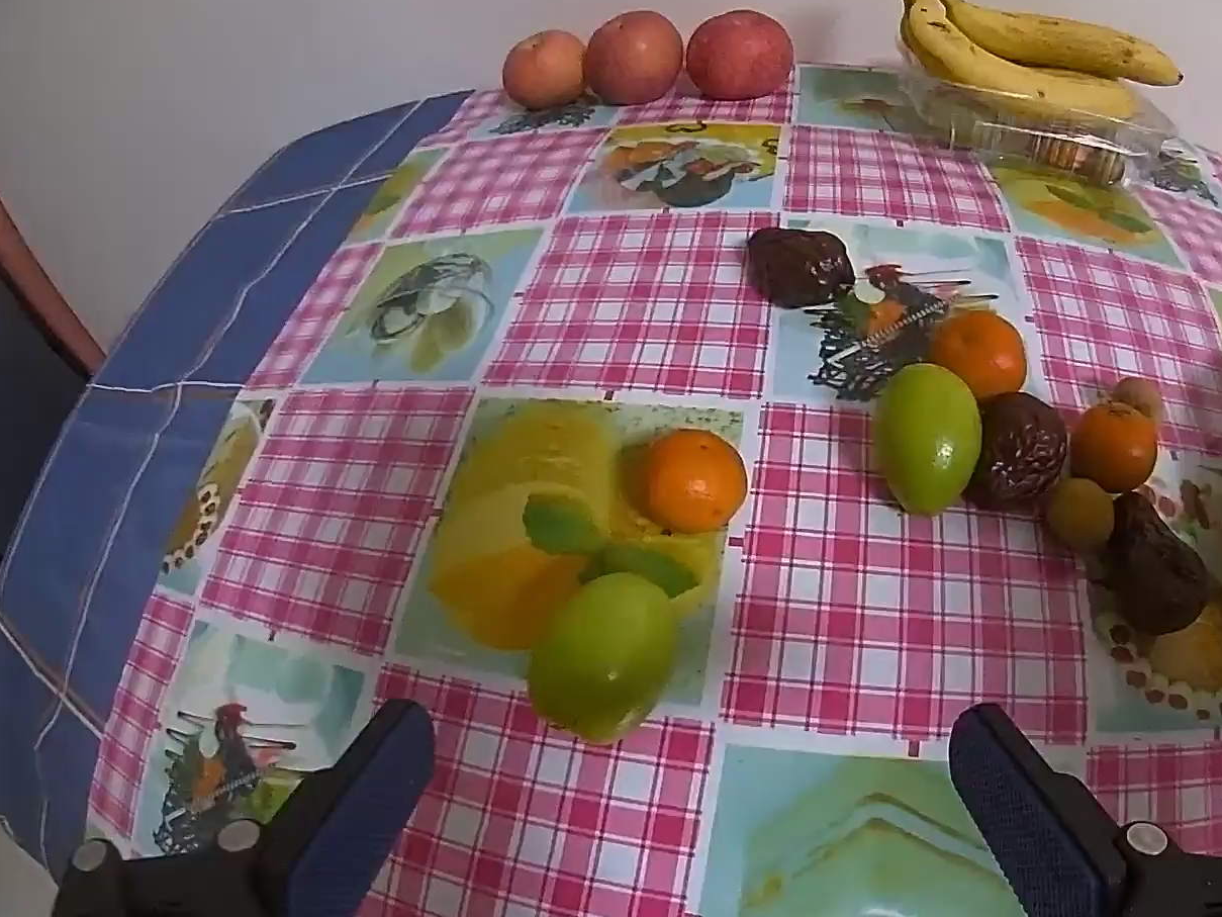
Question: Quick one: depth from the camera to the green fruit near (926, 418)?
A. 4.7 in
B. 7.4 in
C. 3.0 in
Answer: B

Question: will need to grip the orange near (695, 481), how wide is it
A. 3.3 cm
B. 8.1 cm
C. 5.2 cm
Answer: A

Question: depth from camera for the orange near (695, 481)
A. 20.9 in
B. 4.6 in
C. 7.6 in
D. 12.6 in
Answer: C

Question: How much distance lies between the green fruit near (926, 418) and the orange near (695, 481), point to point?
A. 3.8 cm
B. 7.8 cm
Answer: B

